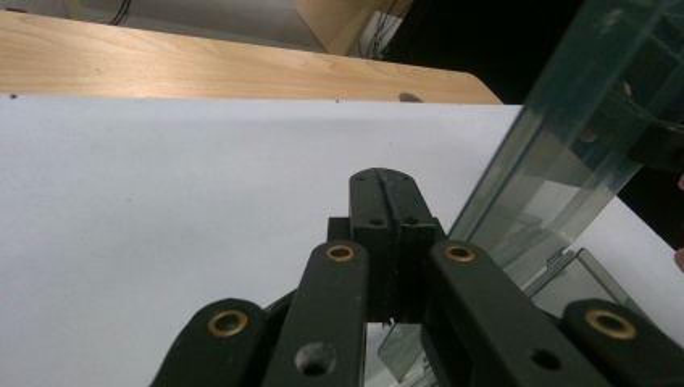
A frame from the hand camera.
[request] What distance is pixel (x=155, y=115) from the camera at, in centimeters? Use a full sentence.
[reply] Seen from the camera, pixel (x=155, y=115) lies at a depth of 19 cm.
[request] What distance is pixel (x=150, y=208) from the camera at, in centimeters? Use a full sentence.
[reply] Seen from the camera, pixel (x=150, y=208) lies at a depth of 16 cm.
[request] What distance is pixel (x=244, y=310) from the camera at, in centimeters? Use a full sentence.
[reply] Seen from the camera, pixel (x=244, y=310) lies at a depth of 6 cm.
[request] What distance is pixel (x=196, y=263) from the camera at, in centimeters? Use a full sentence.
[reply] Seen from the camera, pixel (x=196, y=263) lies at a depth of 15 cm.
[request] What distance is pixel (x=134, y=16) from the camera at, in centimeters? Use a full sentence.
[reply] Seen from the camera, pixel (x=134, y=16) lies at a depth of 135 cm.
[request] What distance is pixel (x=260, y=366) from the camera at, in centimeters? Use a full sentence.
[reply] Seen from the camera, pixel (x=260, y=366) lies at a depth of 6 cm.
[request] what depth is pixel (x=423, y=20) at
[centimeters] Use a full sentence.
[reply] The distance between the lens and pixel (x=423, y=20) is 137 cm.
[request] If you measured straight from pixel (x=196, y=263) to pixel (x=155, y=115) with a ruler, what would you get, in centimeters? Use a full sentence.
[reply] Going straight from pixel (x=196, y=263) to pixel (x=155, y=115) covers 9 cm.
